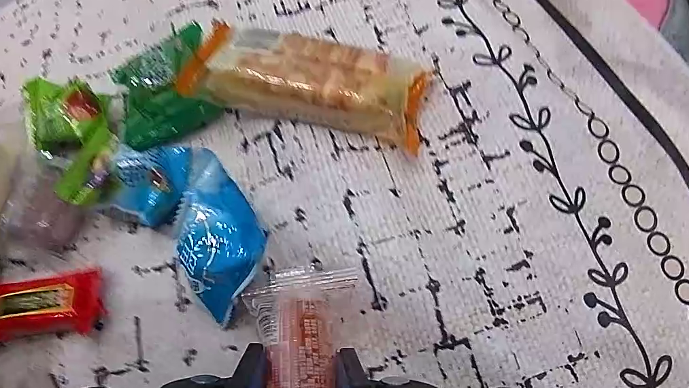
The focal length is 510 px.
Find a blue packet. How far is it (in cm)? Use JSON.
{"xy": [222, 236], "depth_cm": 18.4}
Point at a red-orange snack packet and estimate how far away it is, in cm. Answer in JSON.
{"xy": [56, 303], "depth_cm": 19.7}
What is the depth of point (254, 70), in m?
0.203
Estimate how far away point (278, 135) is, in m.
0.219
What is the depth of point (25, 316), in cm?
19.7
